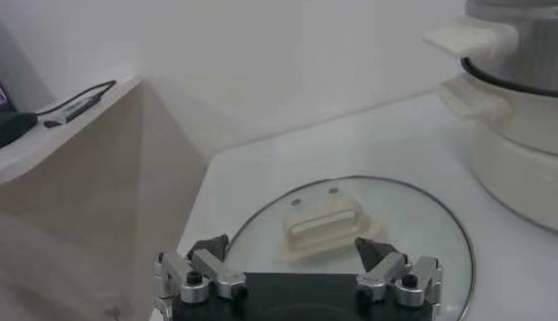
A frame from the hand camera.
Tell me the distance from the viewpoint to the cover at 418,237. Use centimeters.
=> 35.5 centimeters
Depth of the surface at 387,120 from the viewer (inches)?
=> 23.0 inches
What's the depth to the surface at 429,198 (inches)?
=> 15.6 inches
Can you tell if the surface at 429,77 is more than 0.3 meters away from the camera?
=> yep
